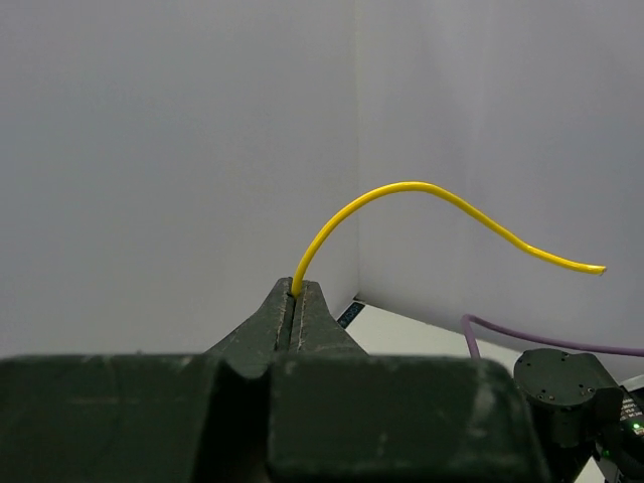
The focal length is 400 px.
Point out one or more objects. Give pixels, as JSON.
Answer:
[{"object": "yellow cable", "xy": [423, 187]}]

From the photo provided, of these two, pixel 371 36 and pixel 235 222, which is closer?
pixel 235 222

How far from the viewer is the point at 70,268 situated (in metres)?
0.426

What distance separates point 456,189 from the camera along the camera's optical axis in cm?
80.4

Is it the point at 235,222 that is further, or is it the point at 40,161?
the point at 235,222

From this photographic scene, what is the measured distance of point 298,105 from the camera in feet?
2.257

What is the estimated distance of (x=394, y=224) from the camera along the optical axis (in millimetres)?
914

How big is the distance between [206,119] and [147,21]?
13.1 centimetres

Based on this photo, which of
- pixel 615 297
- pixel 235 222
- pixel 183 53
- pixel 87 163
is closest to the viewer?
pixel 87 163

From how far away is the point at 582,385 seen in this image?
29.4 centimetres

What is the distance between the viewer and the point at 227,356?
0.079 metres

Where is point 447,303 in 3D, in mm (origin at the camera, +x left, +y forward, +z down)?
(-312, 925, 136)

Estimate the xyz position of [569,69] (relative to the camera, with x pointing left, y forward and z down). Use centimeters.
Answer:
(-40.4, 61.9, -27.8)

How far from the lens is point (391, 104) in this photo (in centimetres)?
79.9

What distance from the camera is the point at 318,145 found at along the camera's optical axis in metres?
0.766

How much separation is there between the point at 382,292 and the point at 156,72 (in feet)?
2.419

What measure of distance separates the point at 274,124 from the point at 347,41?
0.271 meters

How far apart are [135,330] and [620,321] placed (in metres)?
0.843
